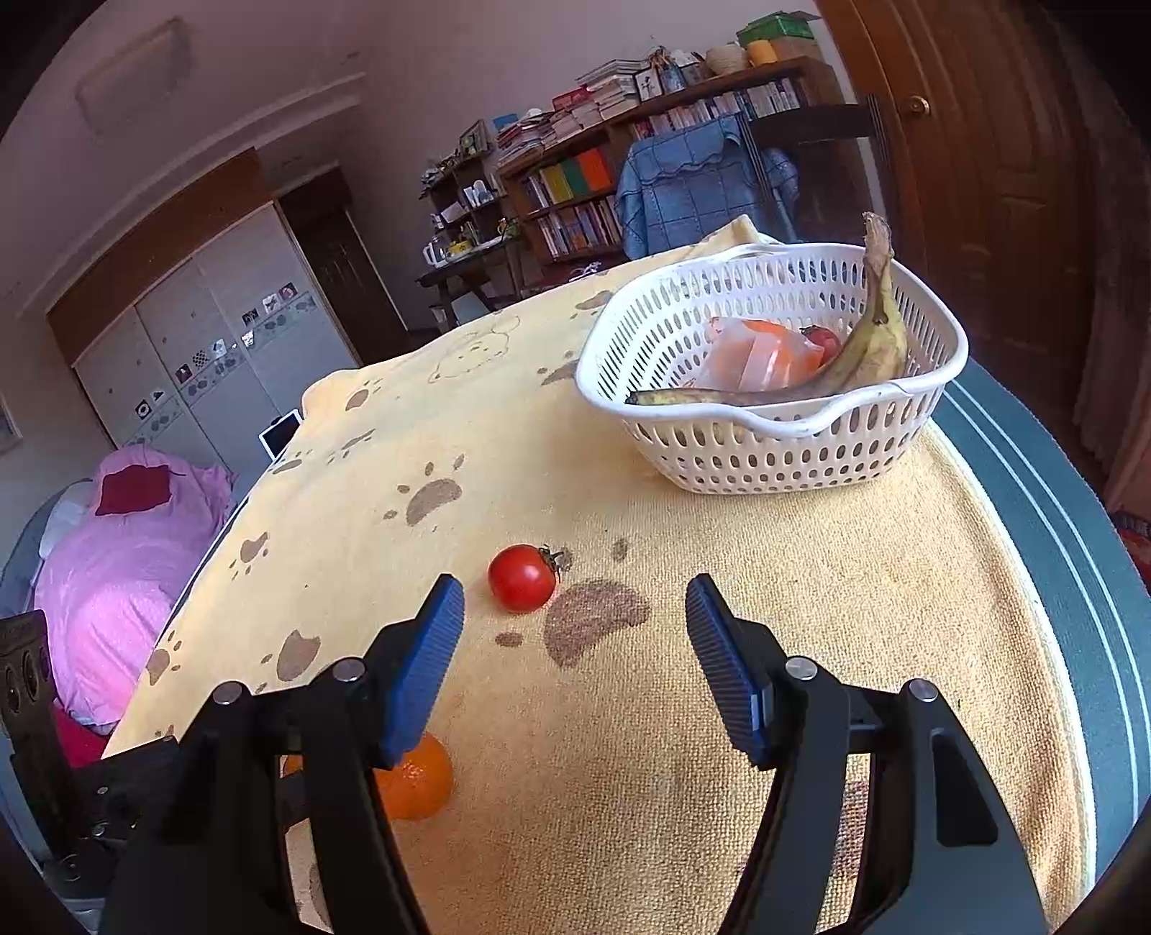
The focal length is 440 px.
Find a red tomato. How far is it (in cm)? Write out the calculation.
Position in the image: (522, 577)
Edge pixels: (490, 587), (558, 570)
Apparent span = sqrt((558 - 490)**2 + (587 - 570)**2) = 70 px
Real span ~ 3.0 cm
Depth = focal length * real span / apparent span = 440 * 3.0 / 70 = 18.9 cm
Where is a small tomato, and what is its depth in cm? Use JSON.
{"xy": [824, 339], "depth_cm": 21.3}
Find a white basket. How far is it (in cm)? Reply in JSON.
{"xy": [778, 425], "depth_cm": 11.4}
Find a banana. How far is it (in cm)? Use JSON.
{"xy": [864, 353], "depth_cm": 13.5}
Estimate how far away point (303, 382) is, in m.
3.227
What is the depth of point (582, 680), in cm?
15.4
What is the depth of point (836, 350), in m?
0.210
